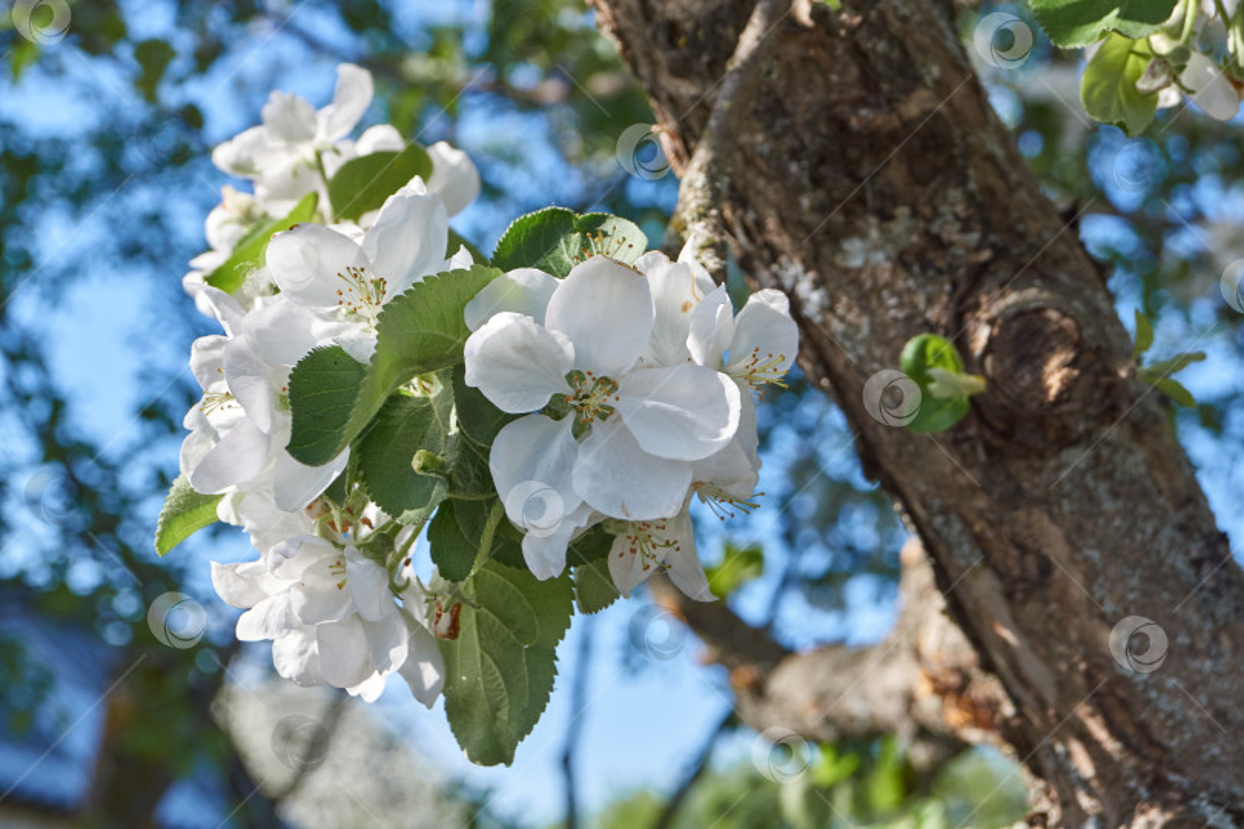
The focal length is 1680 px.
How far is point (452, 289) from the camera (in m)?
0.270
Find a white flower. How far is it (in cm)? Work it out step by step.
Pixel: (601, 401)
Edges: (512, 312), (678, 508)
Size in pixels = √((678 − 512)² + (508 − 312)²) = 257 px
Real size ≈ 4.1 cm
Depth = focal length × real size ÷ size in pixels = 1680 × 4.1 ÷ 257 = 26.8 cm
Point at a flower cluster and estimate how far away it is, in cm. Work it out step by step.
Pixel: (452, 416)
Edges: (212, 220), (710, 594)
Size in pixels = √((710 − 212)² + (594 − 220)²) = 623 px
Real size ≈ 10.3 cm
Depth = focal length × real size ÷ size in pixels = 1680 × 10.3 ÷ 623 = 27.8 cm
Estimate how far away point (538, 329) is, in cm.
26.0
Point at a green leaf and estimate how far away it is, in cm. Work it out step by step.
Pixel: (392, 364)
Edges: (289, 444), (493, 269)
Size in pixels = √((493 − 289)² + (444 − 269)²) = 269 px
Real size ≈ 4.2 cm
Depth = focal length × real size ÷ size in pixels = 1680 × 4.2 ÷ 269 = 26.2 cm
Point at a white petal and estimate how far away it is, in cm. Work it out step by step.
Pixel: (679, 410)
Edges: (616, 402), (737, 418)
Size in pixels = √((737 − 616)² + (418 − 402)²) = 122 px
Real size ≈ 1.9 cm
Depth = focal length × real size ÷ size in pixels = 1680 × 1.9 ÷ 122 = 26.2 cm
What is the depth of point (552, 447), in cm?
26.6
